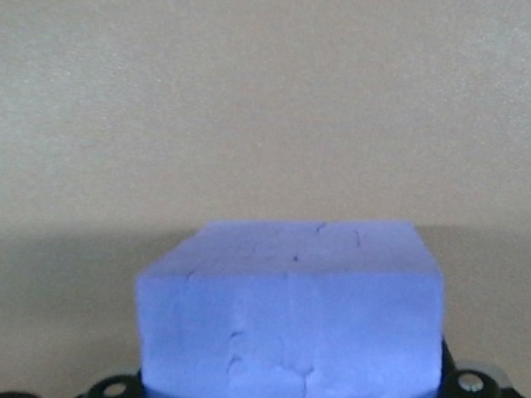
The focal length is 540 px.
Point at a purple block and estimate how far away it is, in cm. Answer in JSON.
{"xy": [286, 330], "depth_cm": 10.1}
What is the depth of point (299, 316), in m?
0.101
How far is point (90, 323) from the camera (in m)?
0.201
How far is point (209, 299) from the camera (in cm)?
10.1
